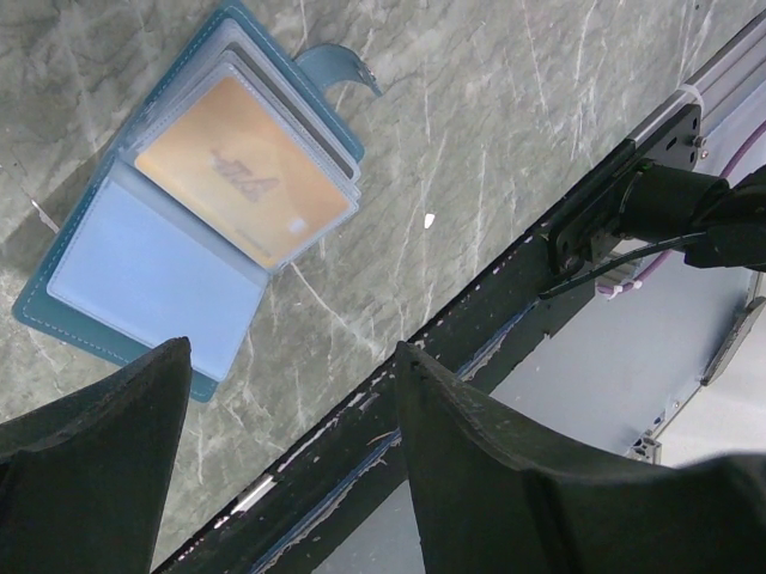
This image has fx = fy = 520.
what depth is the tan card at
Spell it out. Twenty-two centimetres
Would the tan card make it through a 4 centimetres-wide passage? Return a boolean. False
